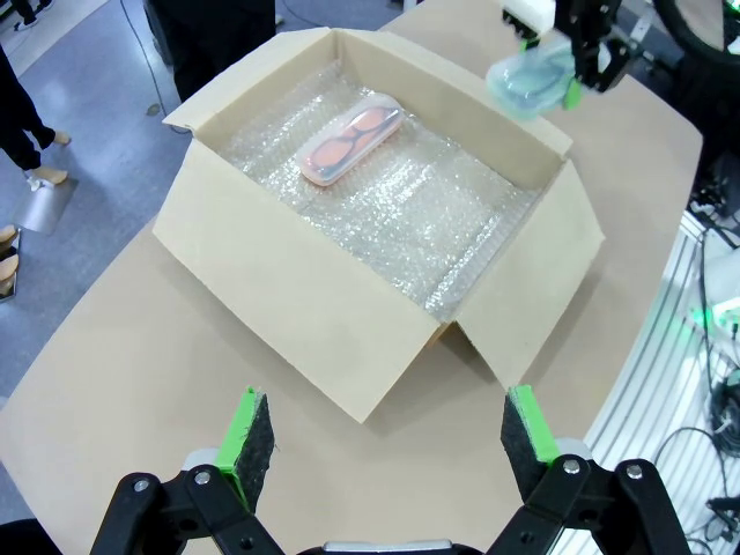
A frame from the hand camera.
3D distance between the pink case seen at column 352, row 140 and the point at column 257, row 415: 45.7 centimetres
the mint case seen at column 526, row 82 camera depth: 33.5 centimetres
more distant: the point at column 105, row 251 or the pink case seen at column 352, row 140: The point at column 105, row 251
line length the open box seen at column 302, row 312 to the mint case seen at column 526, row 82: 30.7 centimetres
